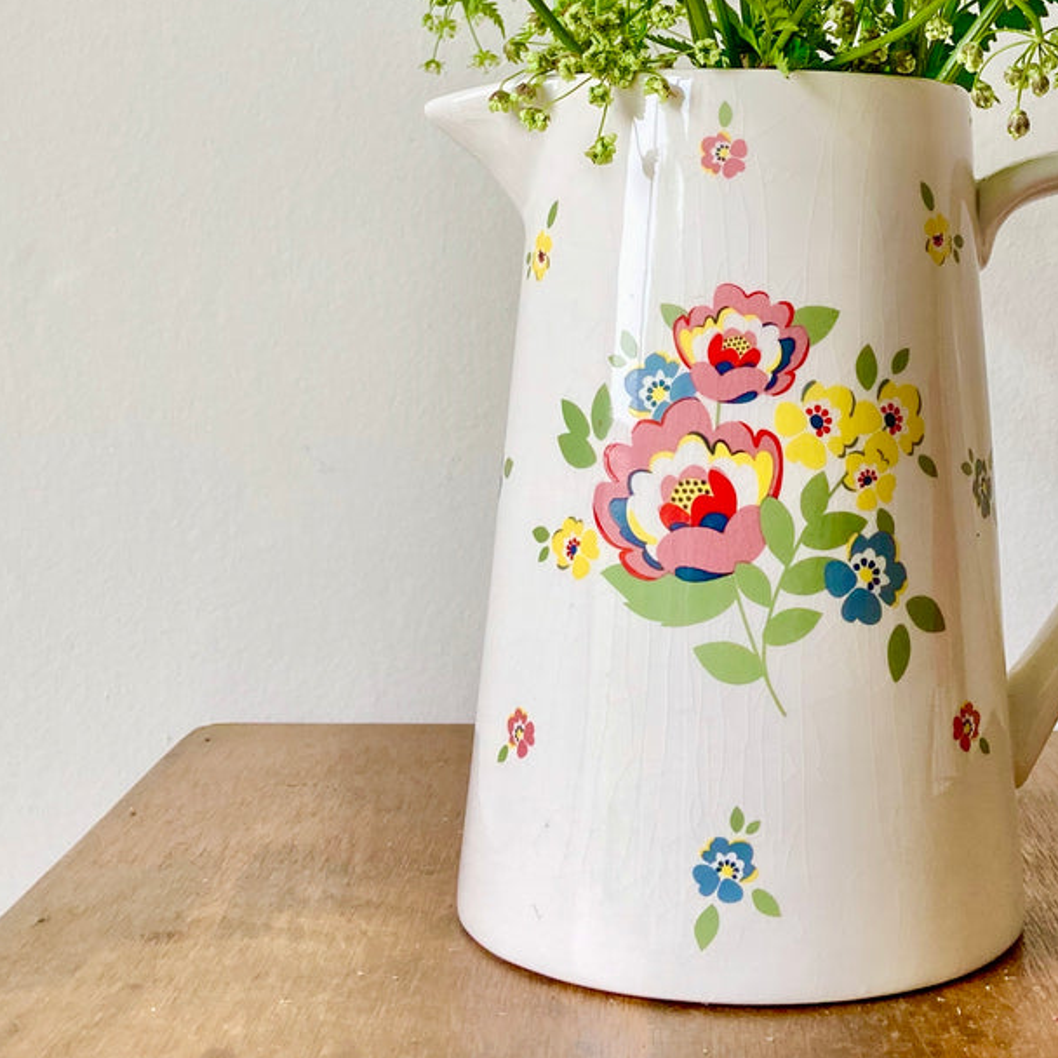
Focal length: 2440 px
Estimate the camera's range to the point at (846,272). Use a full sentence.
The distance from the camera to the point at (846,272) is 59.7 centimeters.

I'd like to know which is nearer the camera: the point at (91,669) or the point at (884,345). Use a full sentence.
Of the point at (91,669) and the point at (884,345), the camera is closer to the point at (884,345).

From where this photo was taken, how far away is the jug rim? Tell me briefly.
The scene depth at the jug rim is 60.0 centimeters.

